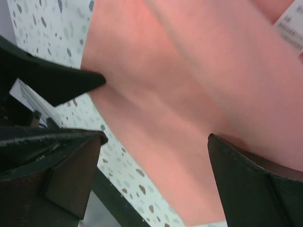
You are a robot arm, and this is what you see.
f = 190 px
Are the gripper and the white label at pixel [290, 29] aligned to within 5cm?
No
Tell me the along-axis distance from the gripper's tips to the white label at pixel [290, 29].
Roughly 3.5cm
